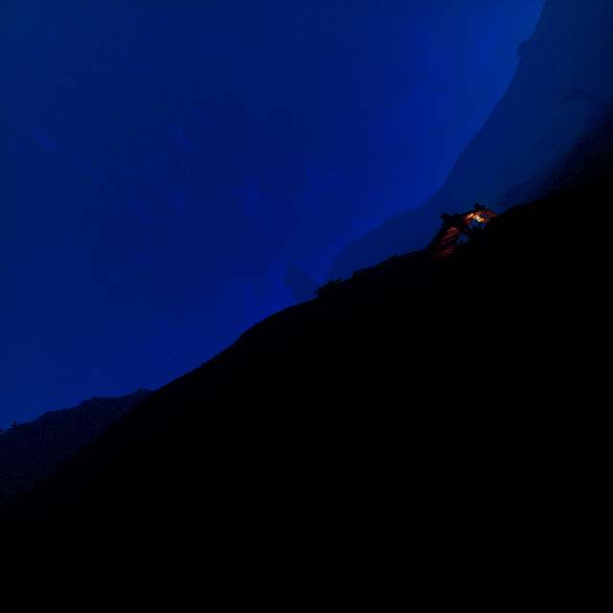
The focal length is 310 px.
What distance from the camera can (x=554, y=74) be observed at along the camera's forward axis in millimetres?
66500

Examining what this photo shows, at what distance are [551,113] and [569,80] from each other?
7.70 metres

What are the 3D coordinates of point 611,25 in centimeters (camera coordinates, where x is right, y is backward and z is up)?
(4787, -4809, 4411)

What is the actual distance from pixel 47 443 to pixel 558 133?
88123 millimetres

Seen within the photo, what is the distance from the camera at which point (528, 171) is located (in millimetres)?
62188

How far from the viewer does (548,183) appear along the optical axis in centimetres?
3278

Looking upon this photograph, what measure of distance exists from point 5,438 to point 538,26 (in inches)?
4826

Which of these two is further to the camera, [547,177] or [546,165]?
[546,165]

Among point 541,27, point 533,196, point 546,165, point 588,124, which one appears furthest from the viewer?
point 541,27

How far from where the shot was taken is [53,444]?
24.1 m

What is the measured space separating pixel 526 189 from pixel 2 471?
73.9 m

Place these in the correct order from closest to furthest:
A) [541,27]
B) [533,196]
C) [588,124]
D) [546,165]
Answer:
[533,196], [588,124], [546,165], [541,27]

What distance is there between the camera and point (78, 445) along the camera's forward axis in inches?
925

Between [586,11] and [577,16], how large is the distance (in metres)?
2.46

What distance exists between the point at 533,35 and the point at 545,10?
487cm

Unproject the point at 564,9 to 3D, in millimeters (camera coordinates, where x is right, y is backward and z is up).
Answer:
(54532, -64750, 62828)

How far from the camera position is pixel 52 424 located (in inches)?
1065

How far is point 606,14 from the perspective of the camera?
5006cm

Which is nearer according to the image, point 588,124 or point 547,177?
point 547,177

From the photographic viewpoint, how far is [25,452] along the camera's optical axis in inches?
922

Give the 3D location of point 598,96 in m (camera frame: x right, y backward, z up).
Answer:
(47.55, -49.97, 34.28)

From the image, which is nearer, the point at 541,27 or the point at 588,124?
the point at 588,124

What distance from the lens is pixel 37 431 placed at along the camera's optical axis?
25953 millimetres
